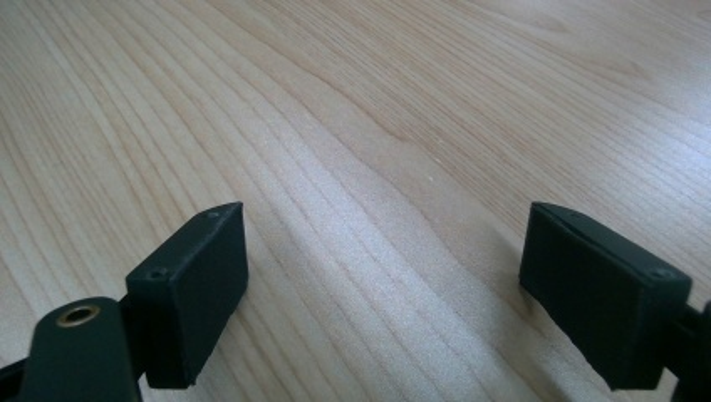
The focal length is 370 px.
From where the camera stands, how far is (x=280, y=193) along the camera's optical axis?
115 mm

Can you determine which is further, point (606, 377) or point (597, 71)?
point (597, 71)

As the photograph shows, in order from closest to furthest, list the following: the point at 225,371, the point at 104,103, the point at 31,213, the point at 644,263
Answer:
the point at 644,263 < the point at 225,371 < the point at 31,213 < the point at 104,103

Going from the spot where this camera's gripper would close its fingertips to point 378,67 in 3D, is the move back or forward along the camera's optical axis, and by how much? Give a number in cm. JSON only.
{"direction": "forward", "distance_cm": 3.1}

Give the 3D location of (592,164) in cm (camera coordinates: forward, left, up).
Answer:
(12.1, -7.9, 1.2)

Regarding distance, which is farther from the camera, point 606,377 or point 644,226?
point 644,226

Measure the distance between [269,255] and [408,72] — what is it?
0.09 metres

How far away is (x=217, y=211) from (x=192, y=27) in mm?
113

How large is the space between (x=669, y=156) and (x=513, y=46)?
6.9cm

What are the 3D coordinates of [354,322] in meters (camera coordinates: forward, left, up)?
(0.096, 0.000, -0.032)

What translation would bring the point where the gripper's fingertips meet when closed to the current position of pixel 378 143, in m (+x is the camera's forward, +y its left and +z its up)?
(0.013, 0.001, 0.026)

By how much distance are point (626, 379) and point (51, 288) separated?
0.14m

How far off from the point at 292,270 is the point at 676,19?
19.4 centimetres

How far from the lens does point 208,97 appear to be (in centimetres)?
13.5

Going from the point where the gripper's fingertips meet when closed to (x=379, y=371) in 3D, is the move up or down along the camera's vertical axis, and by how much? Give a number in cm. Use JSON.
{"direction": "down", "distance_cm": 3.6}

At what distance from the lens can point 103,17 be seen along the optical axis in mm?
158

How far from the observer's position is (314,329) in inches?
3.75

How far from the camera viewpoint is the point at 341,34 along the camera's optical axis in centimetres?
15.3

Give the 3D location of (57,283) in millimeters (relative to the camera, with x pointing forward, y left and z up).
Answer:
(102, 83, -23)

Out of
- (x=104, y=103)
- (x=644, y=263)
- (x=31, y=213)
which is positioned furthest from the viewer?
(x=104, y=103)

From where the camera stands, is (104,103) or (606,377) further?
(104,103)

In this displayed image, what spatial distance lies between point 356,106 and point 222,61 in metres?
0.06

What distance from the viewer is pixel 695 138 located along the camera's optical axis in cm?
12.6

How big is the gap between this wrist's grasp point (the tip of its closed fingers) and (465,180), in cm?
3.0

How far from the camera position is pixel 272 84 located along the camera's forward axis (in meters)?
0.14

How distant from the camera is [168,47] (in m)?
0.15

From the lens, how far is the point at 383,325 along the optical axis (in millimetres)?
96
